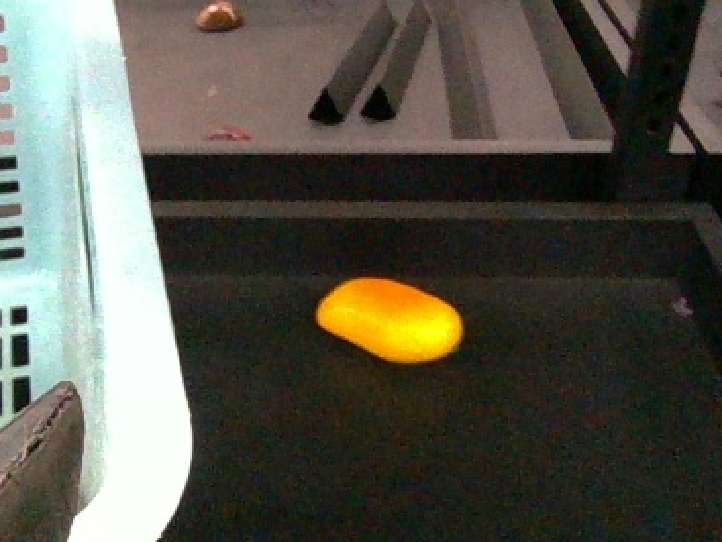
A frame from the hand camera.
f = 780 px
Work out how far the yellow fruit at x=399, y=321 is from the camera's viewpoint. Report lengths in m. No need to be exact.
Its depth is about 0.64 m.
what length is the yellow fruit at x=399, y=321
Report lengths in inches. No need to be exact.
My estimate is 4 in.
